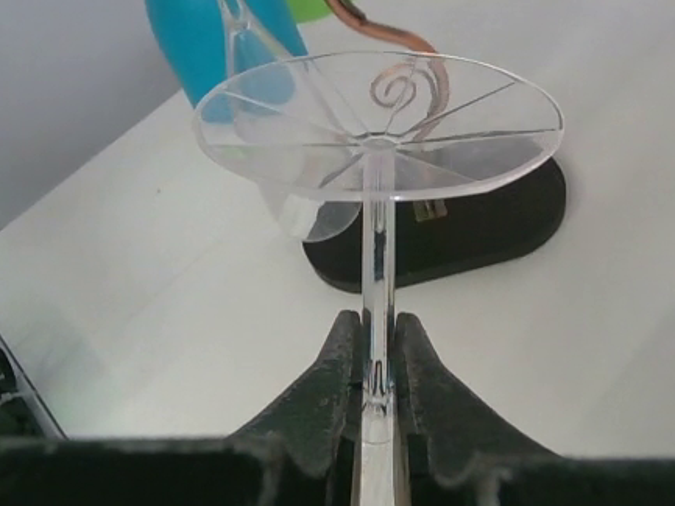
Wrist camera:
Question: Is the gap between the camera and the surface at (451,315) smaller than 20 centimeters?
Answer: no

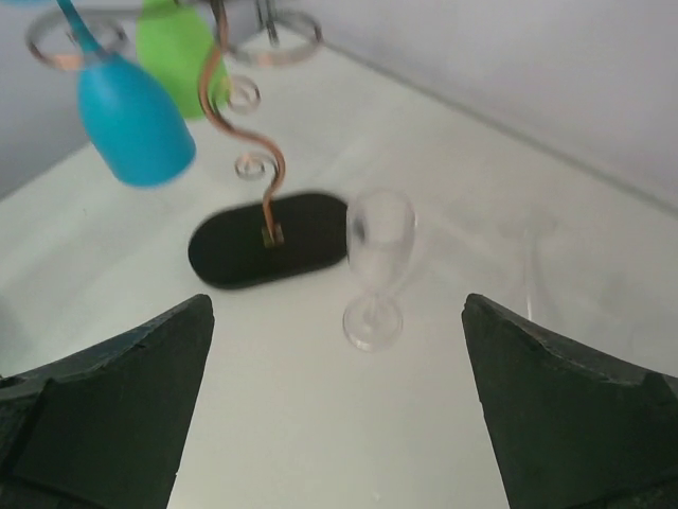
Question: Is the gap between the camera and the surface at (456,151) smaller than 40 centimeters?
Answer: no

